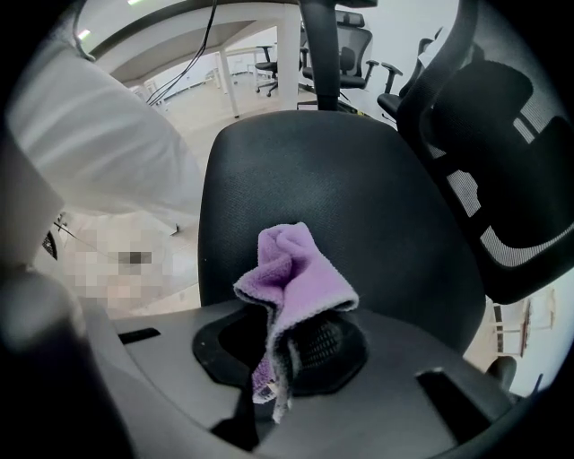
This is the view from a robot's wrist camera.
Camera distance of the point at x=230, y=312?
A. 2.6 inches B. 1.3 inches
A. 2.6 inches

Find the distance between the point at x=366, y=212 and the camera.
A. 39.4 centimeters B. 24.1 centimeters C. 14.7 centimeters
C. 14.7 centimeters

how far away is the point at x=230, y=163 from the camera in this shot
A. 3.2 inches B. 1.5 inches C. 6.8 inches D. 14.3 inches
C. 6.8 inches

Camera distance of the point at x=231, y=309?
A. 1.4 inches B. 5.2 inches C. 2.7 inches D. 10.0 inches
C. 2.7 inches

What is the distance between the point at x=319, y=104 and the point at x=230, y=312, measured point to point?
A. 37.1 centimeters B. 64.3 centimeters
A. 37.1 centimeters

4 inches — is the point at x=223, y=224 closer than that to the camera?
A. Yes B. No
B. No

